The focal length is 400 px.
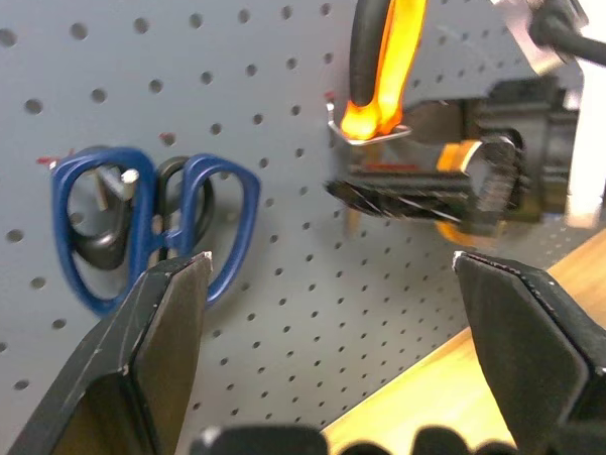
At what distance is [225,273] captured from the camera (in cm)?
18.8

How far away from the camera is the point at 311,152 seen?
0.238 m

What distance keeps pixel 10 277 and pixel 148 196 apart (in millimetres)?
80

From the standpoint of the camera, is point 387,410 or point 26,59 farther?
point 387,410

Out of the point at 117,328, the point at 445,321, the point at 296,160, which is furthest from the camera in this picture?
the point at 445,321

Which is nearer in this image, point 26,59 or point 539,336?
point 539,336

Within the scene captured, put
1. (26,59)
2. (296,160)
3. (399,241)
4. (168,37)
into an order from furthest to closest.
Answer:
(399,241)
(296,160)
(168,37)
(26,59)

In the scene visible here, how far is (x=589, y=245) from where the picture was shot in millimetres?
556

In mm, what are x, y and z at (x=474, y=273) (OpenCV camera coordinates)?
(43, 12, 99)

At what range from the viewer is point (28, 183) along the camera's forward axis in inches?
6.52

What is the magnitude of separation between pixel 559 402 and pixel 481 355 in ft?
0.087

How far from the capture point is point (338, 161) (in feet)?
0.828

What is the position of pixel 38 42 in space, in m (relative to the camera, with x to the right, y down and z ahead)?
(-0.102, -0.072, 0.152)

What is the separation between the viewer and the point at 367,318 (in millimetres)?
329

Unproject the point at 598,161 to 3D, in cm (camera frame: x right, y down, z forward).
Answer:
(11.5, -2.6, 15.3)

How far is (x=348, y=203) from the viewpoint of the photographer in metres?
0.202

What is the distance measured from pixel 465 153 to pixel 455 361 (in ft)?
0.740

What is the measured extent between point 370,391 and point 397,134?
253 mm

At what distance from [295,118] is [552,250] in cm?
43.3

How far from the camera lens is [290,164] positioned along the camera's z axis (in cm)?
23.4

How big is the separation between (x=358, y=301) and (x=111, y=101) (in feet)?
0.727

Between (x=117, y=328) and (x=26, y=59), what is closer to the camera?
(x=117, y=328)

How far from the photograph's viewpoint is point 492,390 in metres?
0.087
